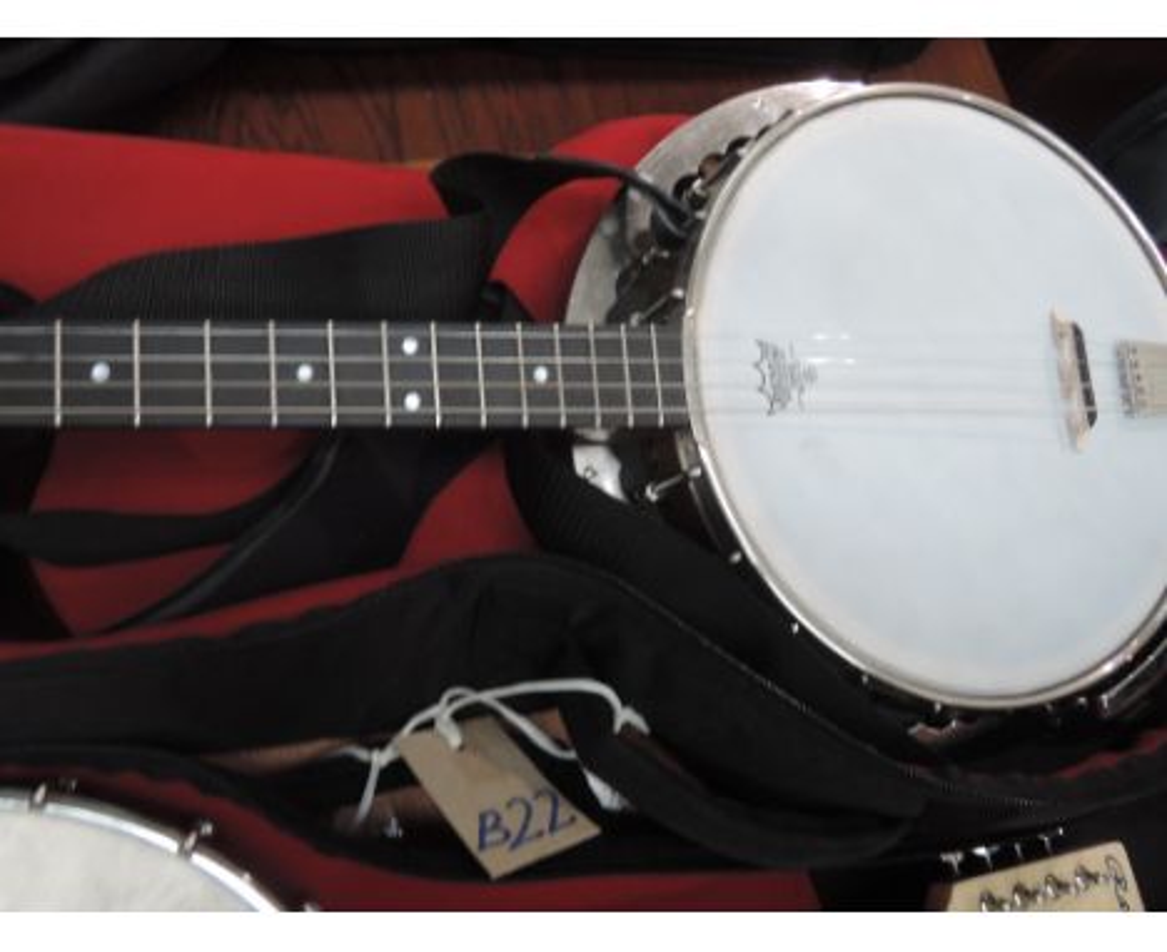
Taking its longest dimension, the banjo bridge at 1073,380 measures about 7 cm.
